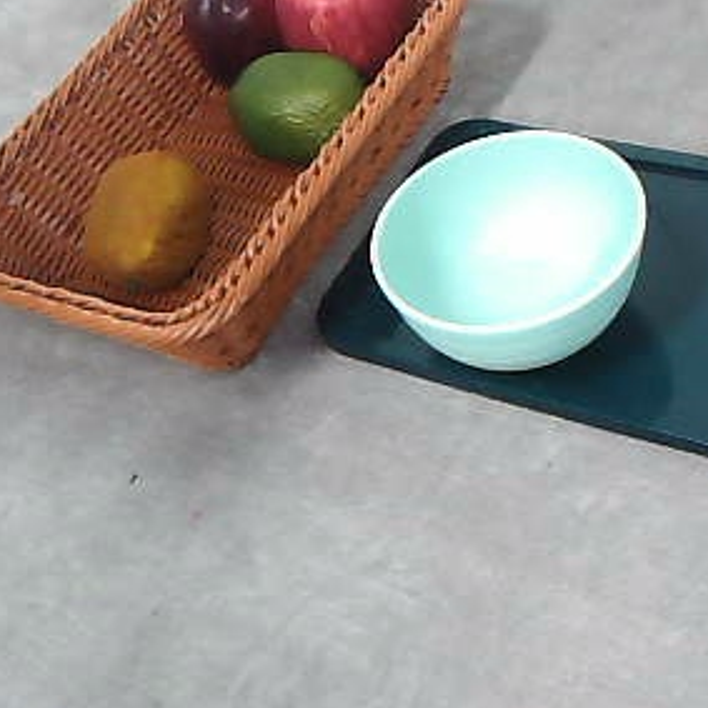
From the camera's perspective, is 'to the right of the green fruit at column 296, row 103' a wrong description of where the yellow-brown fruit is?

Yes

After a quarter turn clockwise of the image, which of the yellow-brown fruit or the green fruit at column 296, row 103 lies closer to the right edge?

The green fruit

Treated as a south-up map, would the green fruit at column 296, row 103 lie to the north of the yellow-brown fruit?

No

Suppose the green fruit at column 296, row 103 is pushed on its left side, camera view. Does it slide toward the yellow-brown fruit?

No

